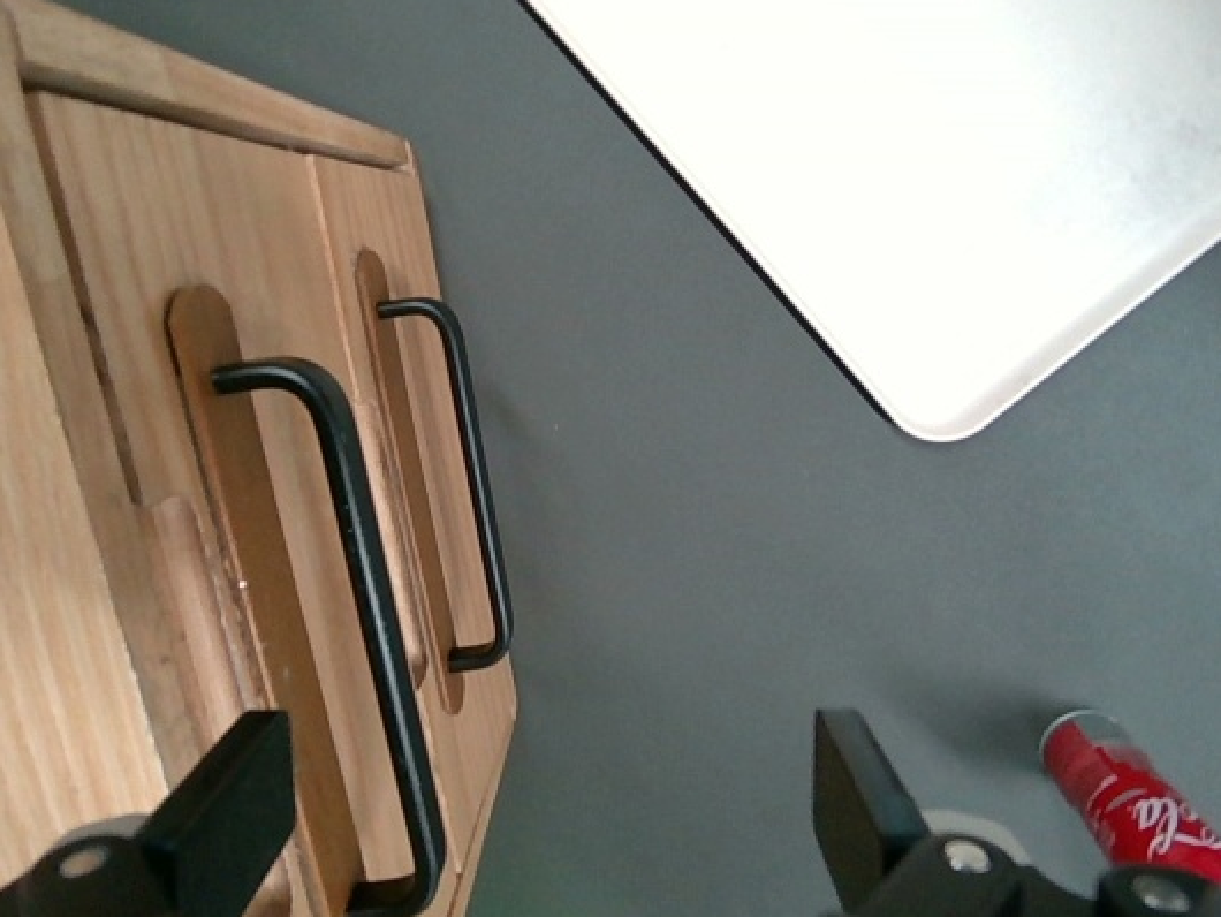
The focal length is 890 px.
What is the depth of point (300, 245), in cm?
30.4
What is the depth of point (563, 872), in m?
0.586
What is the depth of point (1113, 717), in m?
0.537
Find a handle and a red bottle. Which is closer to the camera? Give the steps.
Handle: at (390, 899), depth ≈ 25.9 cm
Red bottle: at (1143, 823), depth ≈ 44.8 cm
Compare the depths: 25.9 < 44.8
Closer to the camera: handle
